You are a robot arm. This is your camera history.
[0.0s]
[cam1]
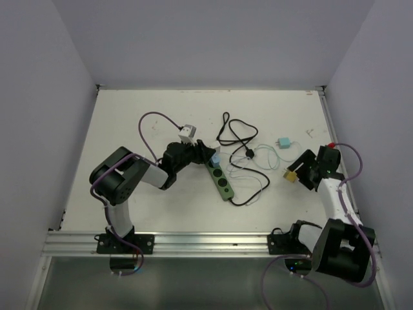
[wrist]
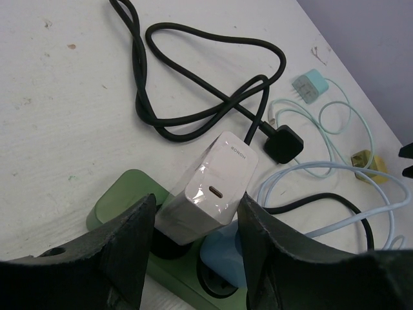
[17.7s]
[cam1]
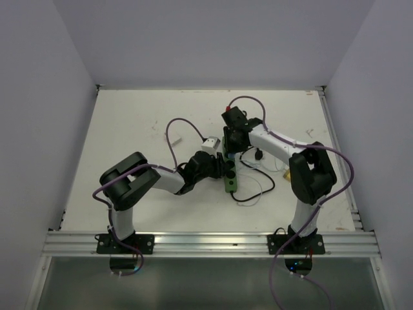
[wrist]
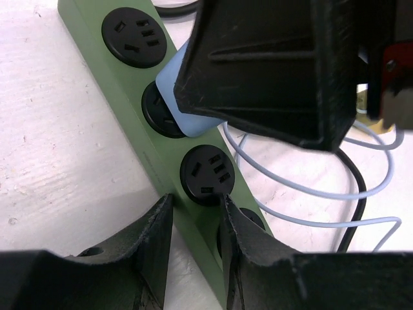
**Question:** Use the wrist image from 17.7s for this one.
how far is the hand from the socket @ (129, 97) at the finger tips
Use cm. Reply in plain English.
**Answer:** The socket @ (129, 97) sits 6.8 cm from the gripper's fingertips.

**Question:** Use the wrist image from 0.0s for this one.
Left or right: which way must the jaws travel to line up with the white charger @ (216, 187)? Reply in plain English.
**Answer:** For alignment with the white charger @ (216, 187), the direction of travel is right.

